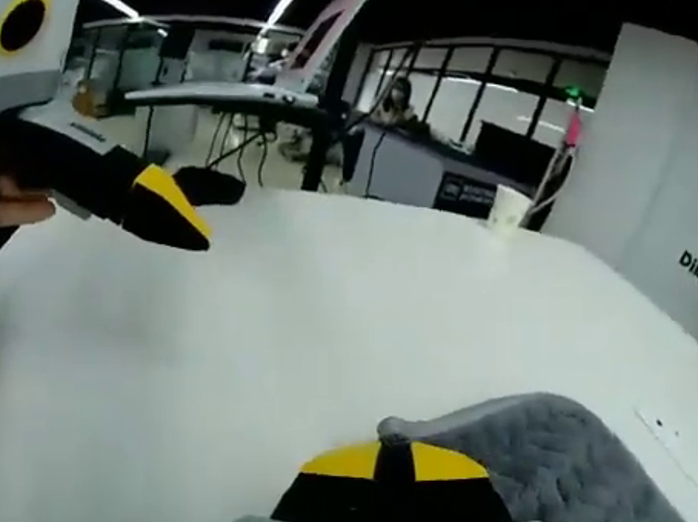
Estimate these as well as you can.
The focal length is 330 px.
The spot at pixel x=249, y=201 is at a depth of 38.8 cm.
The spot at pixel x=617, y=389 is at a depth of 22.3 cm.
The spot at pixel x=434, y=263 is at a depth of 36.0 cm.
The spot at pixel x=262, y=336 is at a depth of 19.5 cm.
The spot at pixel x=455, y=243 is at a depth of 44.2 cm.
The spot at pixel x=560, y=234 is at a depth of 218.7 cm.
